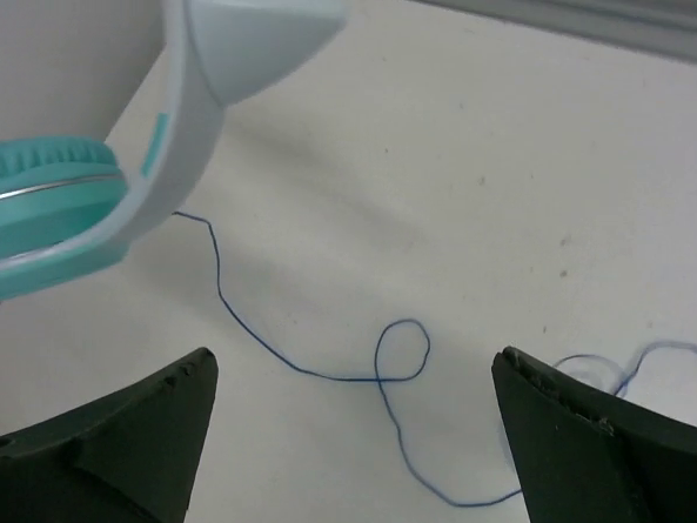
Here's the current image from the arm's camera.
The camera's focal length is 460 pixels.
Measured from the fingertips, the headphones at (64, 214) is 117 mm away.
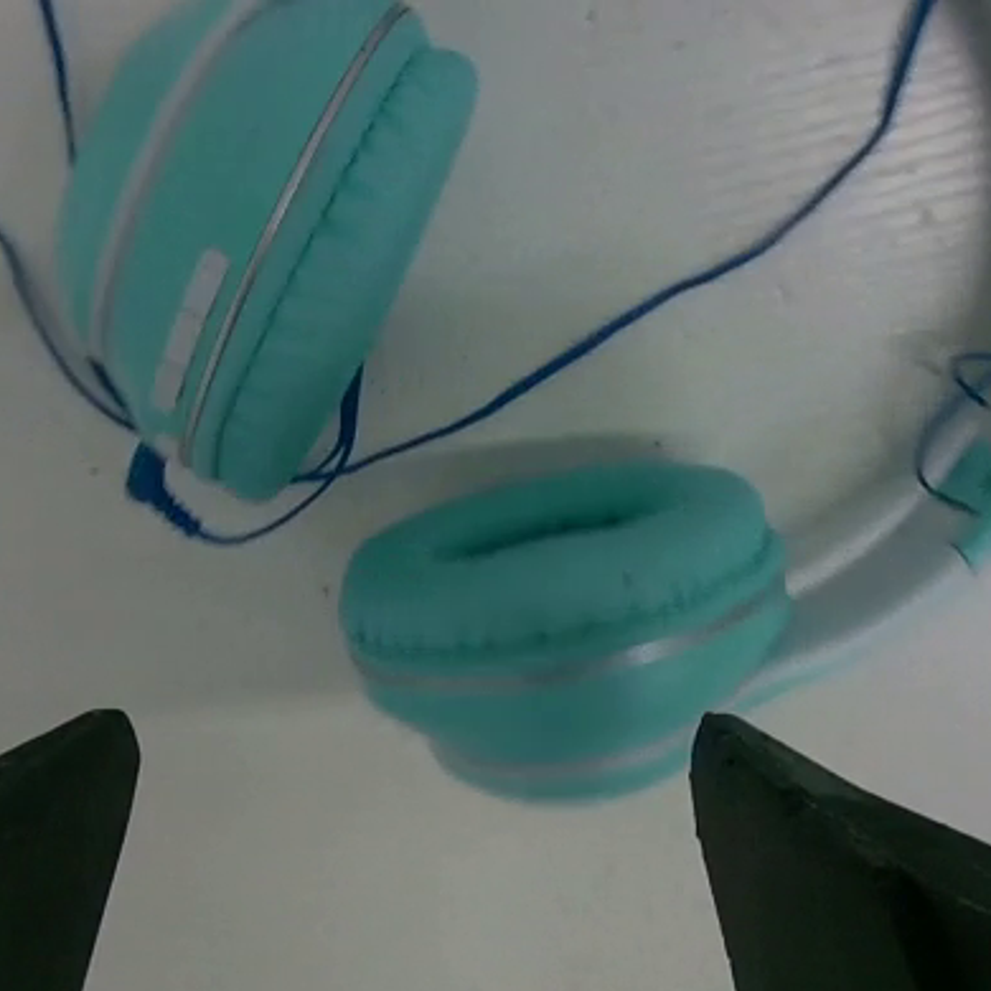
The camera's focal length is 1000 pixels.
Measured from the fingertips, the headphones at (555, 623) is 42 mm away.
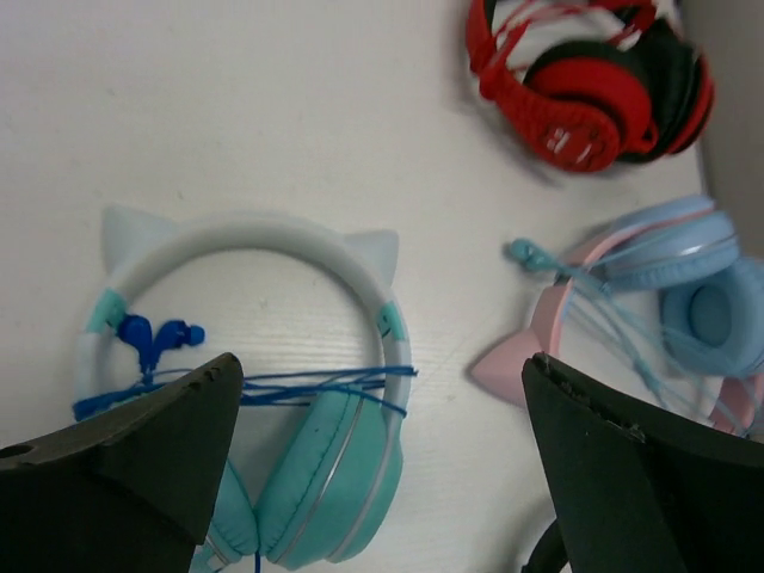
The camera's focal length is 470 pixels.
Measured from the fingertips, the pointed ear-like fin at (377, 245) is 166 mm away.
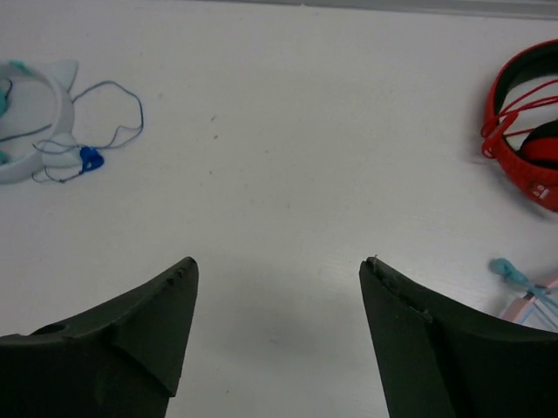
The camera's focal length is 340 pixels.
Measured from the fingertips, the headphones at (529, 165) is 273 mm away.
